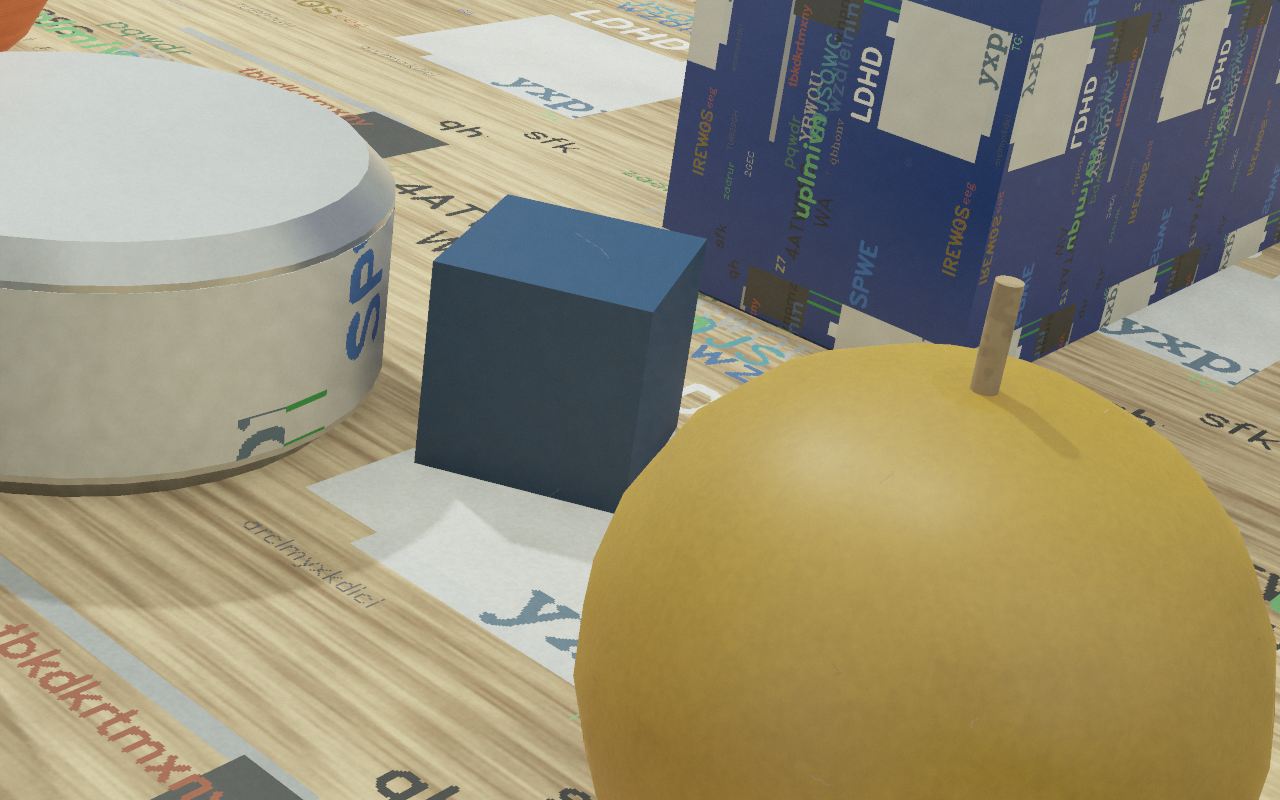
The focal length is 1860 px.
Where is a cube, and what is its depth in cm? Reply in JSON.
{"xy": [557, 350], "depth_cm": 24.4}
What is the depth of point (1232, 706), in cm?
15.0
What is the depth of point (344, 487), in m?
0.248
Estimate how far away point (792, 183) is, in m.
0.306
